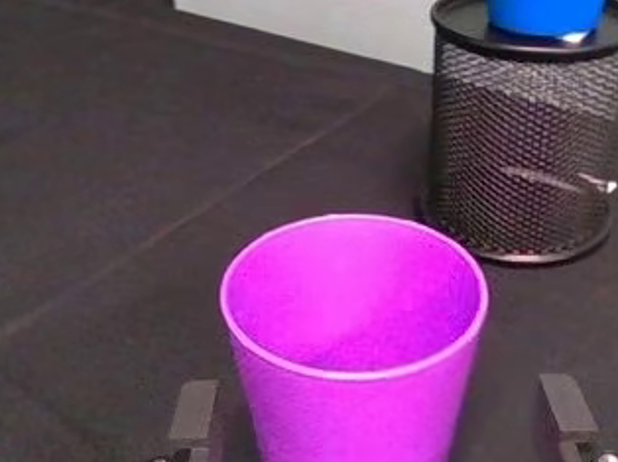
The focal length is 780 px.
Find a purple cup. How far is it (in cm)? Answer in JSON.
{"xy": [355, 311], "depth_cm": 22.9}
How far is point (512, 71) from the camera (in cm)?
29.3
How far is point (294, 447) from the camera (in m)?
0.177
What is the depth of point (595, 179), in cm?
32.4
